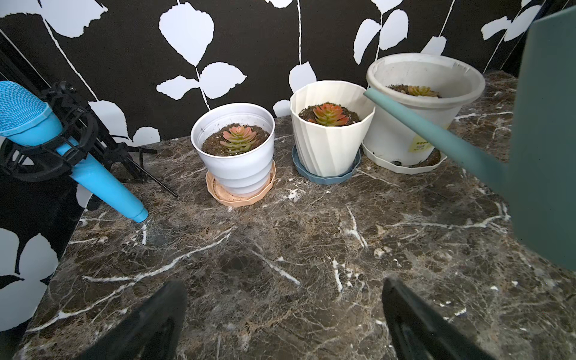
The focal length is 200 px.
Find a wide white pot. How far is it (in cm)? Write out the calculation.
Pixel: (241, 171)
Edges: (229, 192), (234, 103)
Size in pixels = sqrt((234 - 229)**2 + (192 - 103)**2) = 89 px
True size ~ 14.6 cm
Depth = focal length * true size / size in pixels = 200 * 14.6 / 89 = 32.8 cm
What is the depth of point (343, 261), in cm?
29.2
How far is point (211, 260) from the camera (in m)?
0.308
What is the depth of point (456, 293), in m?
0.255
